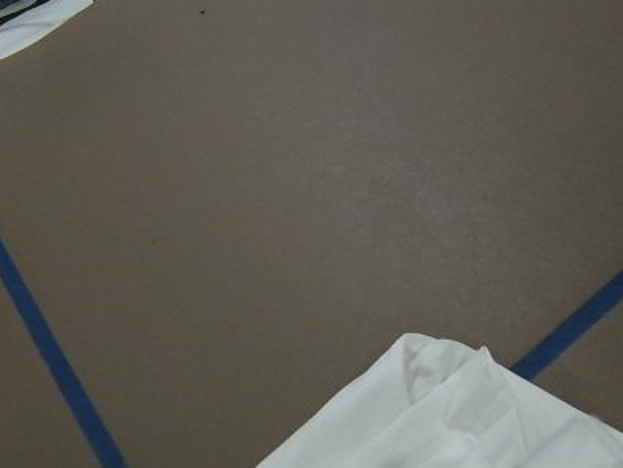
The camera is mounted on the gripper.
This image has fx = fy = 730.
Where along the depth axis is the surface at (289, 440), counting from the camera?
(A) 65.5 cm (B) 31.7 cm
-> (B) 31.7 cm
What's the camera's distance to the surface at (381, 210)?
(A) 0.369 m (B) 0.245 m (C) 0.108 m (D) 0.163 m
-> (A) 0.369 m
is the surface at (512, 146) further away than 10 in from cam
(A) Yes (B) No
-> (A) Yes
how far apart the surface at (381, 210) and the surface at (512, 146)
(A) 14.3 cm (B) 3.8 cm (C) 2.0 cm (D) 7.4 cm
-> (D) 7.4 cm
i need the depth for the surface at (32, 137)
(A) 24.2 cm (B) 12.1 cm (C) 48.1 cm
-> (C) 48.1 cm
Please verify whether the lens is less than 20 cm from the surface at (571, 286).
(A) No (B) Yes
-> (A) No
